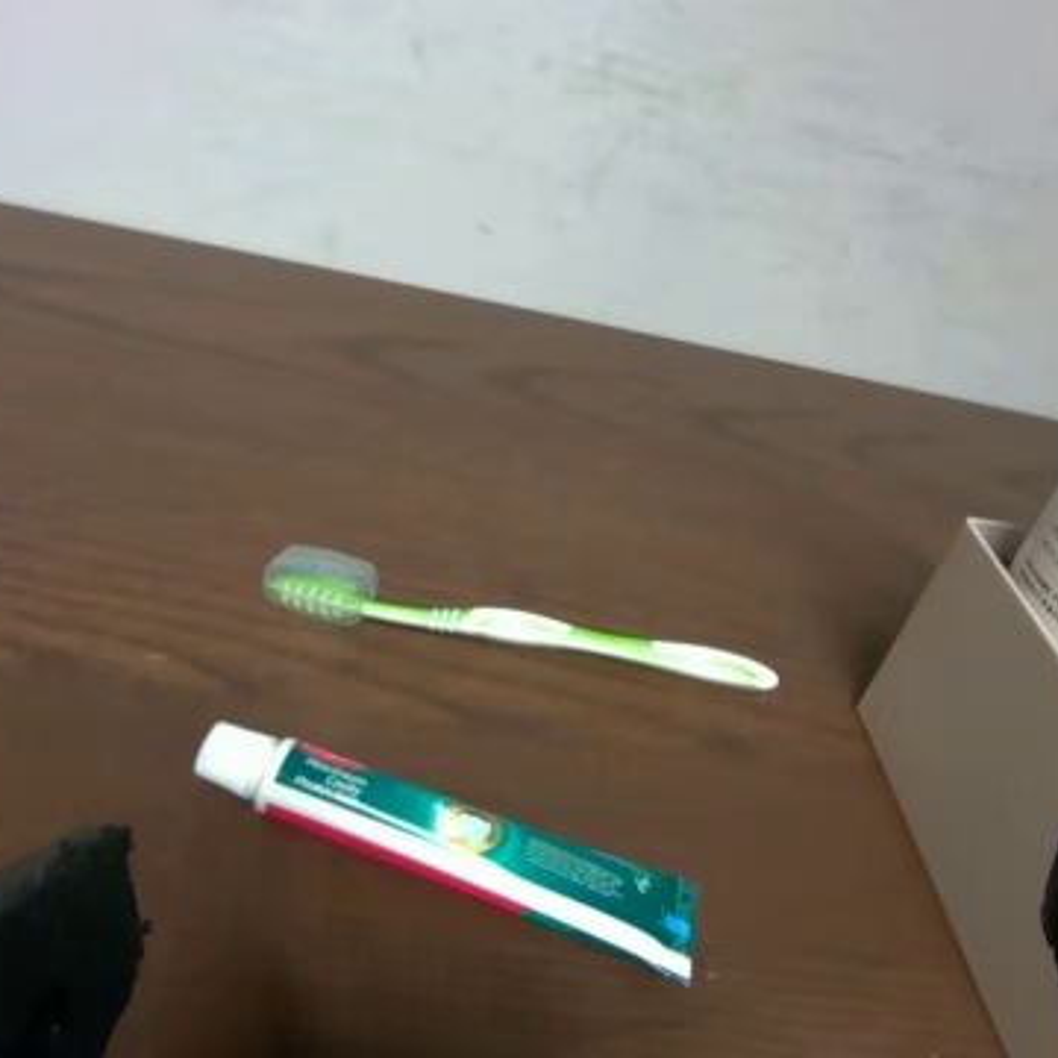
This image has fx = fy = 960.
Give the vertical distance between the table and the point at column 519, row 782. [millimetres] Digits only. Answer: 0
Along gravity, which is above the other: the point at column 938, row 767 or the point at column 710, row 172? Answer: point at column 710, row 172
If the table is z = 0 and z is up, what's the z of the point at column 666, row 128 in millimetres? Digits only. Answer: 124
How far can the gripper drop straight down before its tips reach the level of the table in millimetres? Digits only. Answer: 155
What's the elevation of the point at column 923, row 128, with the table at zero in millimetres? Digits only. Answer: 158
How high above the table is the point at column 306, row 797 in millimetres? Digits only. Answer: 16
